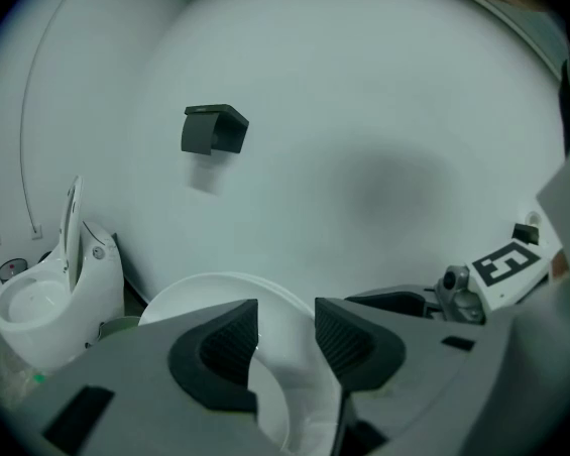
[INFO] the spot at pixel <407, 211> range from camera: 33.5 cm
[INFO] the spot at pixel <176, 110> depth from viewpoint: 45.4 cm
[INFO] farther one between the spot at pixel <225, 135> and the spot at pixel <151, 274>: the spot at pixel <151, 274>
